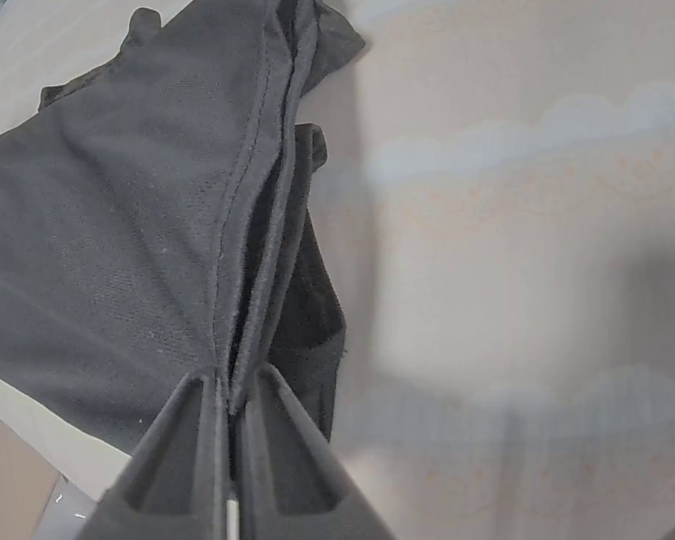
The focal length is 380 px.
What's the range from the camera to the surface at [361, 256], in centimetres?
The camera is 12.1 centimetres from the surface at [361, 256].
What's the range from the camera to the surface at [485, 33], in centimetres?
The camera is 11.9 centimetres from the surface at [485, 33].
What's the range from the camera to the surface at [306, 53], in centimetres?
The camera is 12.5 centimetres from the surface at [306, 53].
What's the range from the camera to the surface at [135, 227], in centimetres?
The camera is 14.1 centimetres from the surface at [135, 227].
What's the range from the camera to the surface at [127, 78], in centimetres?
The camera is 17.0 centimetres from the surface at [127, 78].
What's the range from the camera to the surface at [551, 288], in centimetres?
The camera is 9.9 centimetres from the surface at [551, 288].
